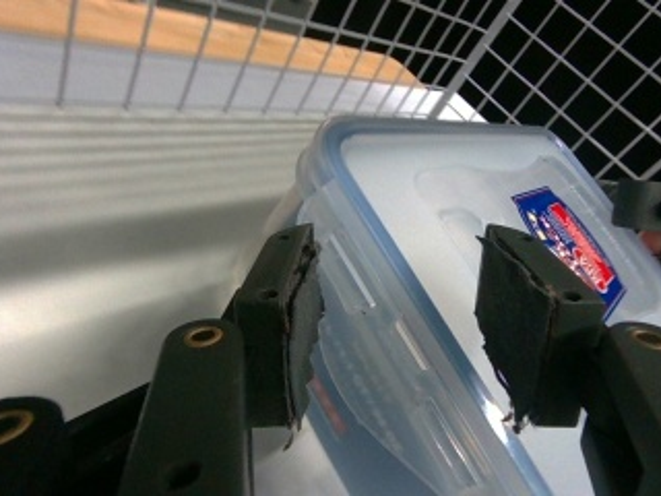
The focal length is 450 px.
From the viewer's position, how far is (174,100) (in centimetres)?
22.4

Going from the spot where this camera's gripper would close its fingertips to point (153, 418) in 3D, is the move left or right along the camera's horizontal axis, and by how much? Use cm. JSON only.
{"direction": "left", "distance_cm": 3.8}

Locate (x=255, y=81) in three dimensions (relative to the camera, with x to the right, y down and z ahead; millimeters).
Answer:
(-46, -102, 277)

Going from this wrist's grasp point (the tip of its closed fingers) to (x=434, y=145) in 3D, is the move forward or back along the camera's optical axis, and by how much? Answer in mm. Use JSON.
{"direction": "forward", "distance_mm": 59}

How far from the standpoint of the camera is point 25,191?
15.2cm

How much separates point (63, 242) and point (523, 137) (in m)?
0.207

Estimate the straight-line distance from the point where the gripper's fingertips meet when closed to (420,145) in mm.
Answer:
71

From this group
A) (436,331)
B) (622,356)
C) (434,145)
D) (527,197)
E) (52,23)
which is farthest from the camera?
(52,23)

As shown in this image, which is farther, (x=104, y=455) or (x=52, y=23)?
(x=52, y=23)

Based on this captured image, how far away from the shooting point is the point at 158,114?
0.690 feet

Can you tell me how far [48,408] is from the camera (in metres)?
0.059

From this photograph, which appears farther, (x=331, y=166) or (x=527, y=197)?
(x=527, y=197)

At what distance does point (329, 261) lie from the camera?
4.18 inches

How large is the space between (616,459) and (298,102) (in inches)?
10.45

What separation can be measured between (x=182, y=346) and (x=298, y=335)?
2.2cm

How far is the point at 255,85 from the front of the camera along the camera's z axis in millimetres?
273

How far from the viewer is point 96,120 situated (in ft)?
0.619

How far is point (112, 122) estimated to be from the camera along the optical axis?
0.193 meters

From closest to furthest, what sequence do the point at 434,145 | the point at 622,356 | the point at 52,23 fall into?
the point at 622,356
the point at 434,145
the point at 52,23

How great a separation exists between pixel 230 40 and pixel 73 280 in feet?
0.883

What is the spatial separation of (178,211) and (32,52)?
0.101 meters

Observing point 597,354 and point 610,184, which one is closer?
point 597,354

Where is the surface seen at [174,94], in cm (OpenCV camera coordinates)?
(-7.7, -7.6, 22.7)

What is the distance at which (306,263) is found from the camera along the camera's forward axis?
0.303 ft

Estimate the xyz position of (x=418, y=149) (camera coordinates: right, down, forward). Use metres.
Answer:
(0.032, -0.036, 0.162)

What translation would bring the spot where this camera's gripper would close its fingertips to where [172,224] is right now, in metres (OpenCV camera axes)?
(-0.075, -0.016, 0.059)

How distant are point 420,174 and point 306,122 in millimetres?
137
